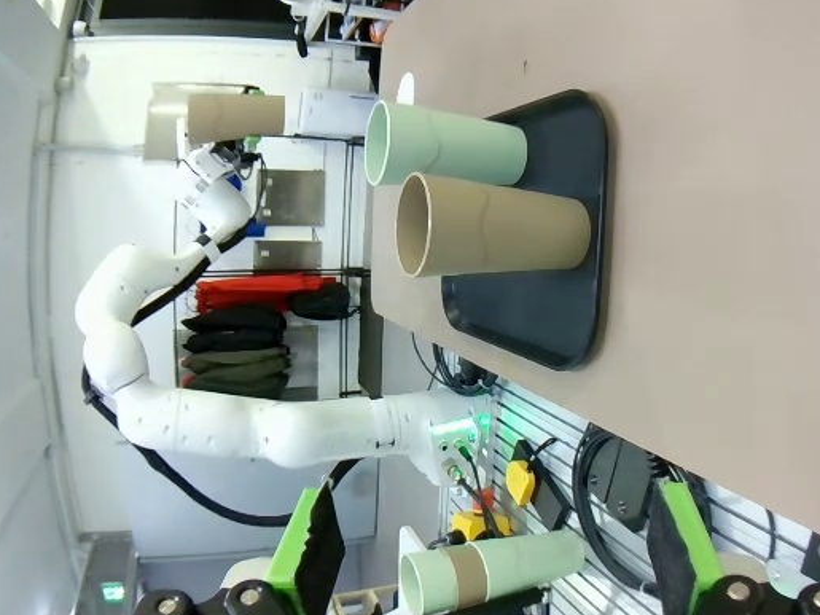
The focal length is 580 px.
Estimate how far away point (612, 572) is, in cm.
70.2
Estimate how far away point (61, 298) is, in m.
3.60
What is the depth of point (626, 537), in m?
0.69
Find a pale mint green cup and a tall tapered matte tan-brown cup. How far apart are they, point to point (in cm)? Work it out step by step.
Pale mint green cup: pixel (410, 139), depth ≈ 51.8 cm
Tall tapered matte tan-brown cup: pixel (460, 227), depth ≈ 43.6 cm
Difference across the image ≈ 11.3 cm
Depth difference = 51.8 - 43.6 = 8.2 cm
Total distance = √(difference across the image² + depth difference²) = √(11.3² + 8.2²) = 14.0 cm
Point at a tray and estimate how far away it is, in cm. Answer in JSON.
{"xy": [537, 314], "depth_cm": 58.9}
